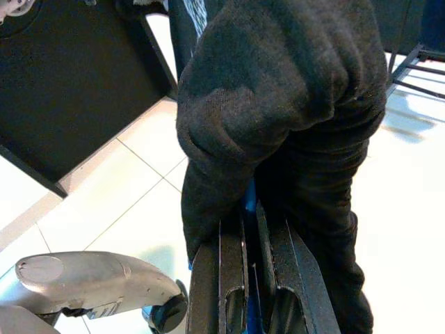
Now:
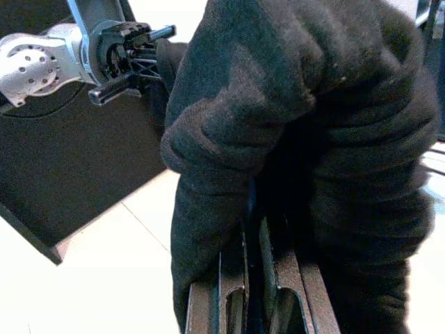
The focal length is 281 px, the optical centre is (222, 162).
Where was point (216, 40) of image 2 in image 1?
moved
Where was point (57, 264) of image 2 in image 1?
[63, 198]
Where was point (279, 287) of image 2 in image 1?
on the gripper
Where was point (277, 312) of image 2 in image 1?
on the gripper
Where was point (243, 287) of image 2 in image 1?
on the gripper
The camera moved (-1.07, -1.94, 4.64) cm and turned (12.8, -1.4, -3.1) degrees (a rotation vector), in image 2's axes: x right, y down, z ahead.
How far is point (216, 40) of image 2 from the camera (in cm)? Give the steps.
Same point in image 1: it moved, so can't triangulate
Estimated depth ≈ 7.1 cm
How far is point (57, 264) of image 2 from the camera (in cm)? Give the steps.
Same point in image 1: (63, 198)
Lens distortion: small
Without the rotation = (63, 198) rotated by (-12.8, 1.4, 3.1) degrees = (61, 255)
Disparity in y = 255 - 264 = -9 px, too small to triangulate
Estimated depth ≈ 91.8 cm
